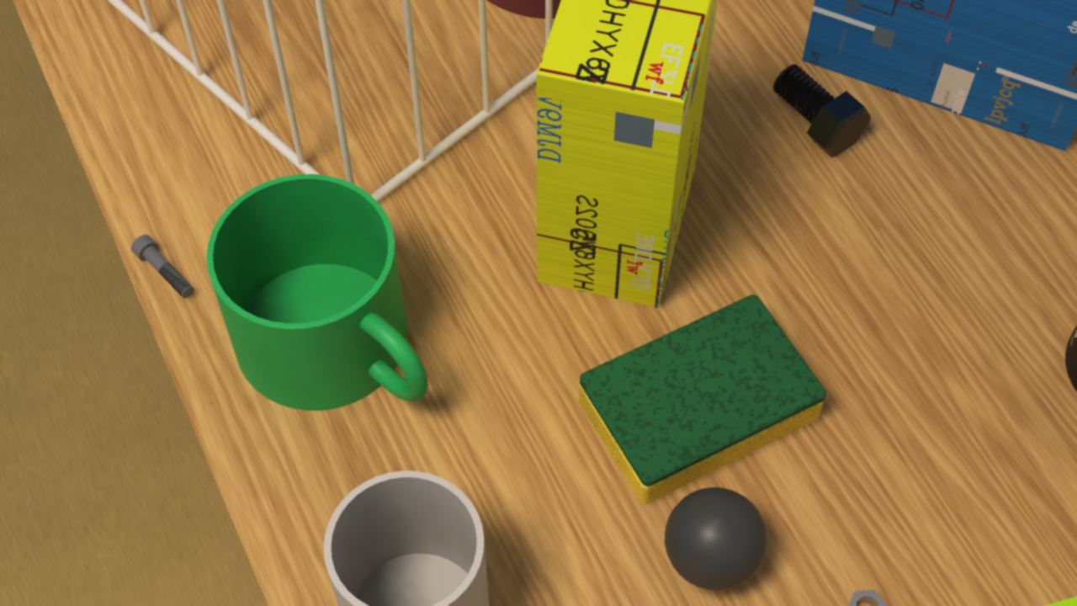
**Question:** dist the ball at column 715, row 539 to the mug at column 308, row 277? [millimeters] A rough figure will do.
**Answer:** 263 mm

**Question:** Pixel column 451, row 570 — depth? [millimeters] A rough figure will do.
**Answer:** 726 mm

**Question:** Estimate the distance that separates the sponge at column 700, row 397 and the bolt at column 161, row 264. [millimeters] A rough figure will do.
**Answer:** 291 mm

